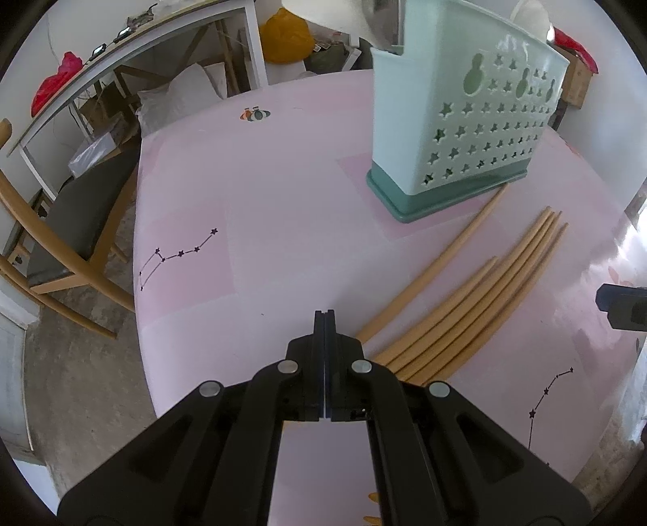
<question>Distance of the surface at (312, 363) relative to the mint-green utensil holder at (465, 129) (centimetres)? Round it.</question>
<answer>Roughly 15cm</answer>
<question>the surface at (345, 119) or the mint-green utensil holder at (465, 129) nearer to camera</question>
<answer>The mint-green utensil holder at (465, 129)</answer>
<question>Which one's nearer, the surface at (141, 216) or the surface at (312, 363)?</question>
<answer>The surface at (312, 363)</answer>
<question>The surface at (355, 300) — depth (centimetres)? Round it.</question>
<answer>Roughly 14cm</answer>
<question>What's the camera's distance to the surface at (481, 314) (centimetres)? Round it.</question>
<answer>Roughly 12cm</answer>
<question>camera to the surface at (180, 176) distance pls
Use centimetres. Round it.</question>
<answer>Roughly 22cm</answer>
